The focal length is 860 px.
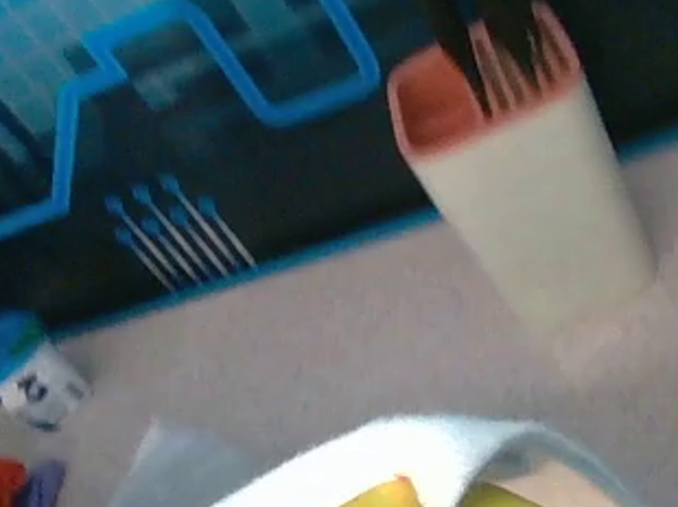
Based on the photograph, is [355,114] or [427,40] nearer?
[427,40]

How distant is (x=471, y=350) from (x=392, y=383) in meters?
0.07

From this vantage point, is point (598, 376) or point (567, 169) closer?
point (567, 169)

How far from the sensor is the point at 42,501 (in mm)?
830

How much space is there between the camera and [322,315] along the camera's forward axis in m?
0.82

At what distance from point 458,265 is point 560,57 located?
0.859 feet

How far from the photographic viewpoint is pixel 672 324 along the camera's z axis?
60.5 cm

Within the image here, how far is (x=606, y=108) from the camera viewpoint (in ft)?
2.46

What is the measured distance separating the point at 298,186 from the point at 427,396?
0.916ft

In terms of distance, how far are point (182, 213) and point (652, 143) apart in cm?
47.7

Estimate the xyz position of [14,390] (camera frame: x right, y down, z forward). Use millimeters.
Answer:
(-310, 131, 865)

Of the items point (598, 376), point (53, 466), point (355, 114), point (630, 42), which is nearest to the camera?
point (598, 376)

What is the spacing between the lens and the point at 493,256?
60.7 cm

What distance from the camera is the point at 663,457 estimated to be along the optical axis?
54.0cm

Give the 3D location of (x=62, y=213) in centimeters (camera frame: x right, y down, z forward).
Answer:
(-28.8, -4.4, 93.5)

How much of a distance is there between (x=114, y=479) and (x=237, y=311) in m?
0.20

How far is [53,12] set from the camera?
76.6 centimetres

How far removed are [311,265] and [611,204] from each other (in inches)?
14.65

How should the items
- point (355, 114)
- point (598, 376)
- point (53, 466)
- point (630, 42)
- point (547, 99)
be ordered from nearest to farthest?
point (547, 99)
point (598, 376)
point (630, 42)
point (355, 114)
point (53, 466)

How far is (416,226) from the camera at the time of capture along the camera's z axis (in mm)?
840

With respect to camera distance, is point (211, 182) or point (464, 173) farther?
point (211, 182)

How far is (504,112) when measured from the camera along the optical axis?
21.81 inches

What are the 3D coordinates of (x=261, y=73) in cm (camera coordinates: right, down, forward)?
(-6.9, -16.3, 77.9)
